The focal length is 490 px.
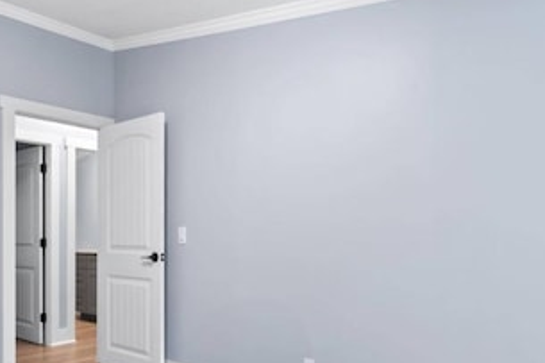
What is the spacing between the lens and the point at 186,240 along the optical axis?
13.3ft

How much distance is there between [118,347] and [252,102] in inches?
97.5

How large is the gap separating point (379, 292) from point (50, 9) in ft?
10.6

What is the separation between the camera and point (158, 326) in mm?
3938

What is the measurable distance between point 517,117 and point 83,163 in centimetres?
629

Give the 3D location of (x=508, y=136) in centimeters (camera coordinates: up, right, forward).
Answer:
(22, 129, 295)

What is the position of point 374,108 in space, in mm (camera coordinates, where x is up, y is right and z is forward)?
(454, 635, 3352)

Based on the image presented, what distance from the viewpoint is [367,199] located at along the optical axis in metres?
3.31

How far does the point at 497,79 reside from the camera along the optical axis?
3.01 m

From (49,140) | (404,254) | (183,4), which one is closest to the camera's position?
(404,254)

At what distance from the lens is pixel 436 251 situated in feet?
10.0

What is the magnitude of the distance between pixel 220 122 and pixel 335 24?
1112mm

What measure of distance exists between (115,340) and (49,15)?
2835 millimetres

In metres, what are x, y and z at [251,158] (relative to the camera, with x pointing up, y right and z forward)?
(0.16, -0.19, 3.80)

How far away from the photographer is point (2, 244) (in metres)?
3.56

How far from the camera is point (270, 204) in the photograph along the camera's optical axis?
12.1 feet

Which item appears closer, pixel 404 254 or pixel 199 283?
pixel 404 254

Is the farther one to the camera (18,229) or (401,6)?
(18,229)

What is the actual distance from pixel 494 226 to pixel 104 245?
125 inches

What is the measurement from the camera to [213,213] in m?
3.93

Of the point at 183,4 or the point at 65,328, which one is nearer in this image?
the point at 183,4

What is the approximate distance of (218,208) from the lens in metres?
3.91

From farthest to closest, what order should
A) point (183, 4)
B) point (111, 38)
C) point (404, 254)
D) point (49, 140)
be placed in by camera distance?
point (49, 140) → point (111, 38) → point (183, 4) → point (404, 254)
